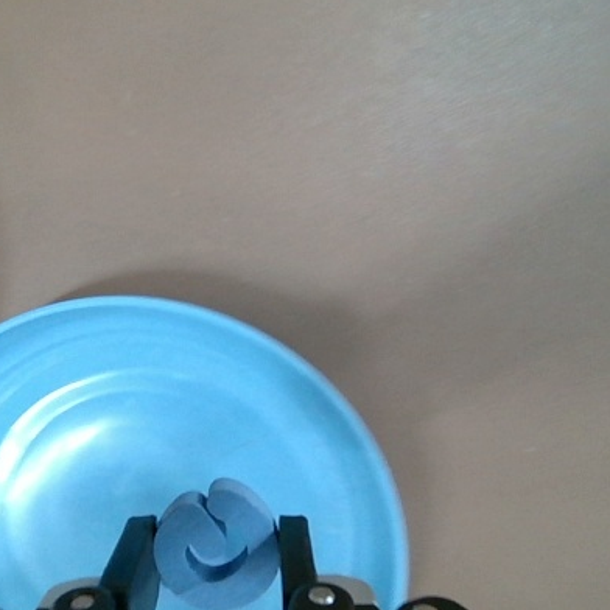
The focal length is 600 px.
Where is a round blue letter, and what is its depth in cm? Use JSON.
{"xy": [215, 545], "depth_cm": 14.3}
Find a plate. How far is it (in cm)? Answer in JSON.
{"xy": [66, 452], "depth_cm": 24.0}
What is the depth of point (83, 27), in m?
0.219
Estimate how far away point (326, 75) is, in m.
0.216
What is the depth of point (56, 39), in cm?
22.0
